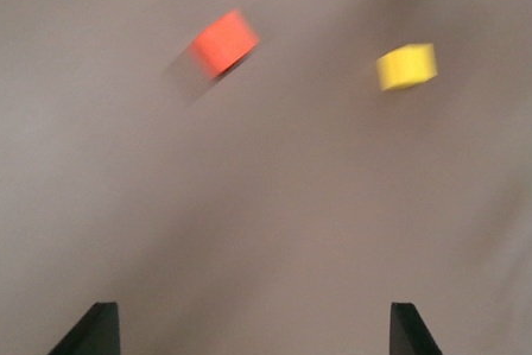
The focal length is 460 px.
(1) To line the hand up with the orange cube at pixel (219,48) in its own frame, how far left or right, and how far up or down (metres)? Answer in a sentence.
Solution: The gripper should go 0.067 m to the left and 0.135 m up.
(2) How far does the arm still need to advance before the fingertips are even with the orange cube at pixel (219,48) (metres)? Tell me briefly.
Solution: 0.379 m along the approach axis.
